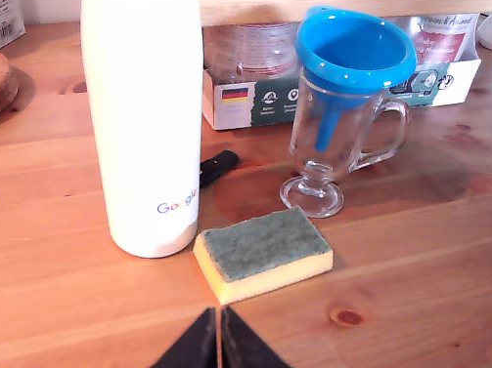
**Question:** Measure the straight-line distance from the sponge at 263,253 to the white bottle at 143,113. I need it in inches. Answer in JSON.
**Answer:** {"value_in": 4.7}

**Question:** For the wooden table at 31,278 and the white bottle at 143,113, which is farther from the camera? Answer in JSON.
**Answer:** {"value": "wooden table"}

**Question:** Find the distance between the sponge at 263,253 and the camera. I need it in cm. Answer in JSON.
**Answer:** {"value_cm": 29.7}

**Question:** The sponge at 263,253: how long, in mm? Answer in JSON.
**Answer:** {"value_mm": 86}

